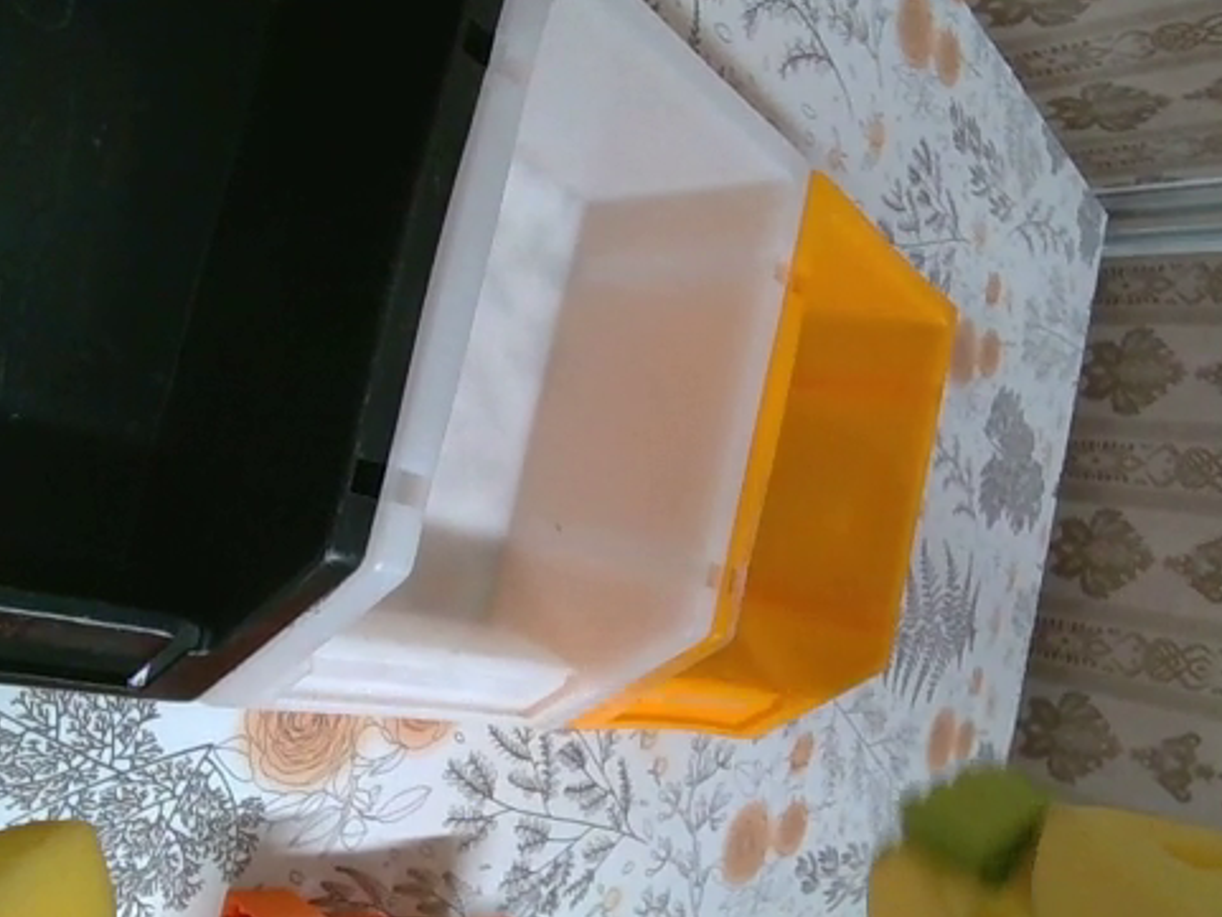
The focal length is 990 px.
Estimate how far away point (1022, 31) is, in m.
0.571
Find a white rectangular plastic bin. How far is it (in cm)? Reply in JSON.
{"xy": [608, 280], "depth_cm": 32.2}
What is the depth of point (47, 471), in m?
0.217
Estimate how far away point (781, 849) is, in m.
0.484
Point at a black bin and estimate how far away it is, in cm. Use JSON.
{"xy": [95, 163], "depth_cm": 21.7}
